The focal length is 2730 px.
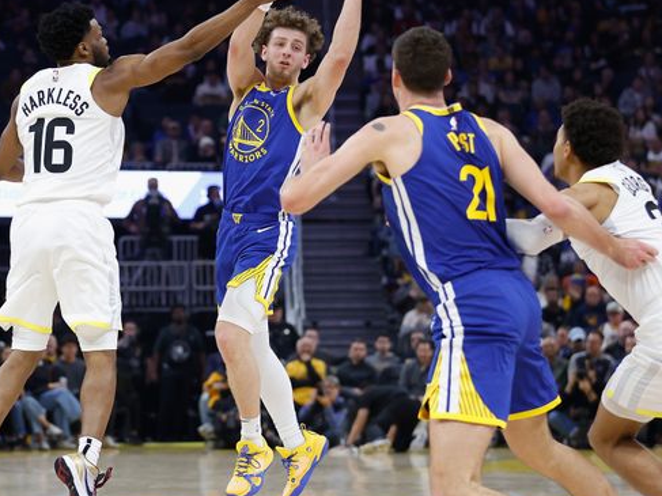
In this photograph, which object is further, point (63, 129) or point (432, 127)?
point (63, 129)

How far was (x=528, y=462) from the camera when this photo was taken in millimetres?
10582

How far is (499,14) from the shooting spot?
47.2 meters

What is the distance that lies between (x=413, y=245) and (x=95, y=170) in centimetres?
319

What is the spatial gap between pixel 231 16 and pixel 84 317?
1.57m

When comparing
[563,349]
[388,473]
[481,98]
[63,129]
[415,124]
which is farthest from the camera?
[481,98]

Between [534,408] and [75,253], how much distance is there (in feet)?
10.2

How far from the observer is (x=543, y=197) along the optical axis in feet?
31.7

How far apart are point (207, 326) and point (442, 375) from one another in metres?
26.7

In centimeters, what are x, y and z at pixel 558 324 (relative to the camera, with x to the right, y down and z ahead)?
(266, 89, 3213)

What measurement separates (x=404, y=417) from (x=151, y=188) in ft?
27.8

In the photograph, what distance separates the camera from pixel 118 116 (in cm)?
1303

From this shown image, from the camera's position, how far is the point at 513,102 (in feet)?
142

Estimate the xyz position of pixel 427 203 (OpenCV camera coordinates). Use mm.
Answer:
(347, -161, 9834)

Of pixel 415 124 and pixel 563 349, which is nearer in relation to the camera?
pixel 415 124

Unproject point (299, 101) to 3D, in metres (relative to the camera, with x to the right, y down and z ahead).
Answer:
(-0.16, -0.74, 13.75)

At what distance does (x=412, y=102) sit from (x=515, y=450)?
1.45 m

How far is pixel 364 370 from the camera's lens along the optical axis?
31193 mm

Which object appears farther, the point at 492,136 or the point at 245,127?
the point at 245,127

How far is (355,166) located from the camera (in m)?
9.65

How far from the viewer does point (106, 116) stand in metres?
12.8

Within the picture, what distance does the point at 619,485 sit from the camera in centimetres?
1951

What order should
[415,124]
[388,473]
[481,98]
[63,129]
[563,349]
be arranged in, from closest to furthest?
[415,124] < [63,129] < [388,473] < [563,349] < [481,98]
